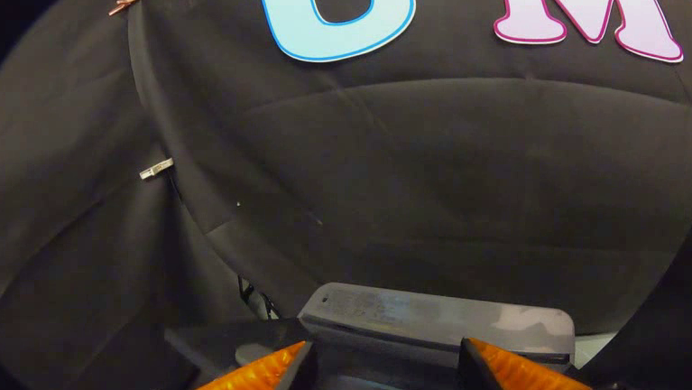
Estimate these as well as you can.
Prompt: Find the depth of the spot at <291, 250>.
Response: 854 mm

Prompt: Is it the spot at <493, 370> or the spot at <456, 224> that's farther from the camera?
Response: the spot at <456, 224>

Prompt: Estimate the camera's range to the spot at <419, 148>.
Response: 521 mm

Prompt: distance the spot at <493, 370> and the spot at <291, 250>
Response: 800 mm

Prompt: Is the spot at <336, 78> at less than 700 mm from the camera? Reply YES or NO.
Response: YES

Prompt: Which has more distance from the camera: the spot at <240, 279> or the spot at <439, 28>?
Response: the spot at <240, 279>

